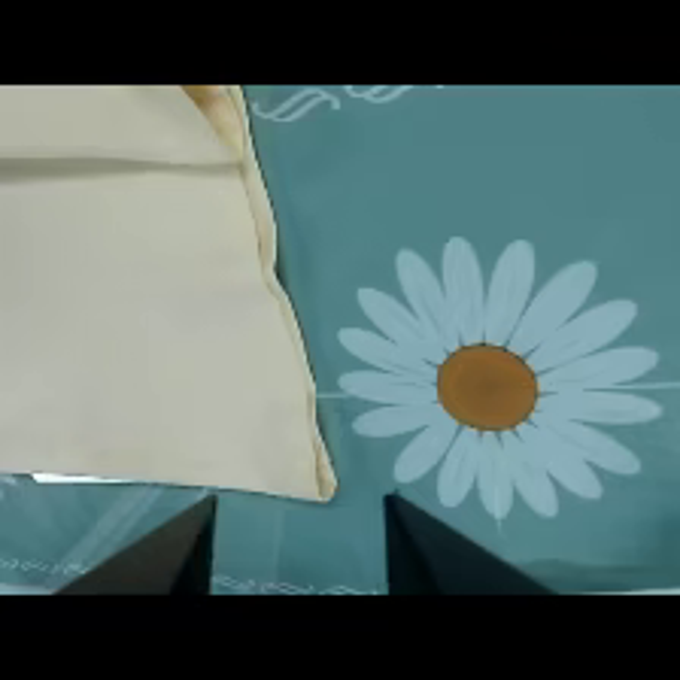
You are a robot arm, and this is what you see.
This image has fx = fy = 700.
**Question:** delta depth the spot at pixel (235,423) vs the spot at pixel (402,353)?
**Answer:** Approximately 4.7 centimetres.

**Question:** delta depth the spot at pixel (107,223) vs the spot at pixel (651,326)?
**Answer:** Approximately 5.6 centimetres.

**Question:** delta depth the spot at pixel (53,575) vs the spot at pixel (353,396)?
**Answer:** Approximately 13.3 centimetres.

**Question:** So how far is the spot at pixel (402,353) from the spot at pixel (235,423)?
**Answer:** Just about 9.1 centimetres.

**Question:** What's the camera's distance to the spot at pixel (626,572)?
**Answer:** Looks like 29.3 centimetres.

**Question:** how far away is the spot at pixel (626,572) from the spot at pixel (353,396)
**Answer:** The distance is about 13.6 centimetres.

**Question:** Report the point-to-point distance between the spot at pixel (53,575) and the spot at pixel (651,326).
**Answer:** Around 36.2 centimetres, point to point.

